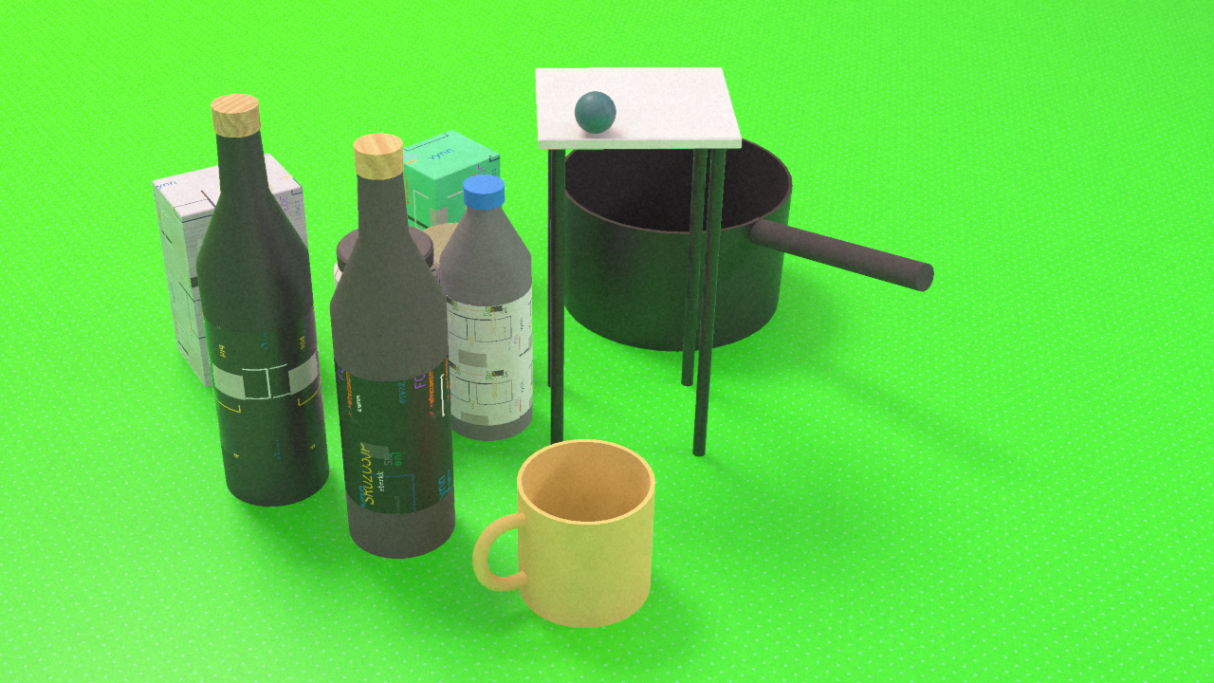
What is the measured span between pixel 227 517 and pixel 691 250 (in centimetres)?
40.0

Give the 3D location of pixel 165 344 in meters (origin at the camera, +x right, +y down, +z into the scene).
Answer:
(-0.369, 0.003, 1.330)

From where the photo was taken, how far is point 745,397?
1282mm

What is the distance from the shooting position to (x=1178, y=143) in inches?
66.75

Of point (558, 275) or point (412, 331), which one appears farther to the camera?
point (558, 275)

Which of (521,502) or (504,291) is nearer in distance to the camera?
(521,502)

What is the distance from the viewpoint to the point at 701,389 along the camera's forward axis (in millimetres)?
1181

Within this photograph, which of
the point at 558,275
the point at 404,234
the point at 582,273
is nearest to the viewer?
the point at 404,234

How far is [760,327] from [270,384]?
455mm

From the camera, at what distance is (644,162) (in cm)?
145.2

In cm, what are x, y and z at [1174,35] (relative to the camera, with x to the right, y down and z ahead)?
(69.7, -37.6, 195.2)

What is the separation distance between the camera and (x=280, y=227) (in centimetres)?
106.1

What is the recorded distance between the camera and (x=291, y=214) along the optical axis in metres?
1.244

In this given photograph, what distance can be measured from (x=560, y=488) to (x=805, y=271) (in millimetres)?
447

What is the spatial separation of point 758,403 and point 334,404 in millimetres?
338

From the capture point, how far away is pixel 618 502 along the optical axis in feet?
3.611

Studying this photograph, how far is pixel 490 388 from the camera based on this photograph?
1.200m
